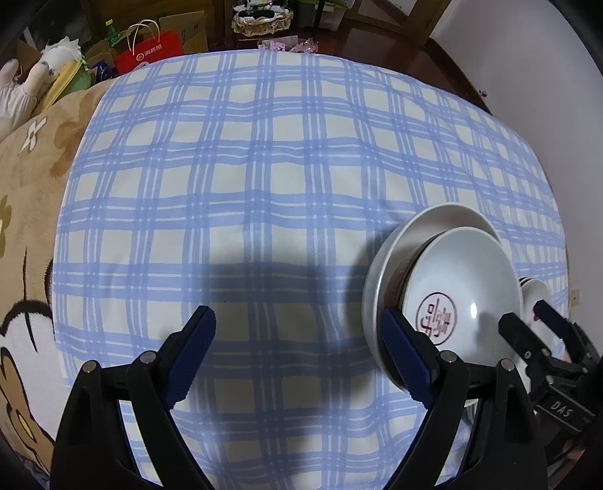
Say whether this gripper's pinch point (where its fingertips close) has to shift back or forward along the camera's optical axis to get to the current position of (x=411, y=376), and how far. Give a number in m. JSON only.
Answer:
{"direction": "back", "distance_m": 0.057}

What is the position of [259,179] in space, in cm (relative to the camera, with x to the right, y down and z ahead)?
(-3.2, -5.3, 18.2)

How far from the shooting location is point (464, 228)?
121mm

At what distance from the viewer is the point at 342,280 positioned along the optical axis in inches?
6.67

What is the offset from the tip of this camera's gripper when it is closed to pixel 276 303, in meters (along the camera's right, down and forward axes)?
(-0.015, 0.006, 0.030)

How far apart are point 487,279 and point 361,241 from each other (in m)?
0.110

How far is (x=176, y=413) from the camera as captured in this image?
0.416 feet

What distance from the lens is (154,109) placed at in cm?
18.2

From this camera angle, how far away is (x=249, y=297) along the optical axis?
16.0 cm

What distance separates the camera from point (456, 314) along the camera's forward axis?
5.75 inches

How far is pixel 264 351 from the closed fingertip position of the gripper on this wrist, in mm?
51

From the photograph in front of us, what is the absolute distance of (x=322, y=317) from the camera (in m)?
0.160

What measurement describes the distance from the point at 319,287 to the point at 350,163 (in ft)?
0.359

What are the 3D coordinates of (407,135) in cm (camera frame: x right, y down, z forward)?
(11.8, -11.9, 21.1)

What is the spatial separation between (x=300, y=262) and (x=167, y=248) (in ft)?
0.342

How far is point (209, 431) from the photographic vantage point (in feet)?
0.417

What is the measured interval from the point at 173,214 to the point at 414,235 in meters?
0.179

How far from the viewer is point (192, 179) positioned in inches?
6.90

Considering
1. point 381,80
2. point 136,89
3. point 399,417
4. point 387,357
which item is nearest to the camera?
point 387,357

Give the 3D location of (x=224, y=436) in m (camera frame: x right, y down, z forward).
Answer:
(-0.058, 0.148, 0.128)

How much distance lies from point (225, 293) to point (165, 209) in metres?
0.086

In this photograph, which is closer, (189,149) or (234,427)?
(234,427)

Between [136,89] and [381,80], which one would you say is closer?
[136,89]

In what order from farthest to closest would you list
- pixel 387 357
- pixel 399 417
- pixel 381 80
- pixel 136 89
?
pixel 381 80 → pixel 136 89 → pixel 399 417 → pixel 387 357

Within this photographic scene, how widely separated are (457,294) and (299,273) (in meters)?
0.126

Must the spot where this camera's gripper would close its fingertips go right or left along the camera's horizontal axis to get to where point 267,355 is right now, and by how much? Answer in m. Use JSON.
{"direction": "left", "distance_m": 0.022}
